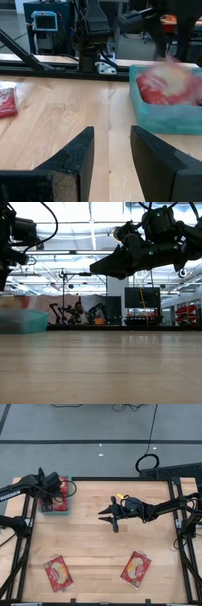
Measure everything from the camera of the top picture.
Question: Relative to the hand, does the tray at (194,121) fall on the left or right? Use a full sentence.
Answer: Compared with the jaws, the tray at (194,121) is off to the right.

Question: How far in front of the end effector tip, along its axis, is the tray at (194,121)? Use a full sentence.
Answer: The tray at (194,121) lies ahead of the gripper tips, along the gripper axis, by 19 centimetres.

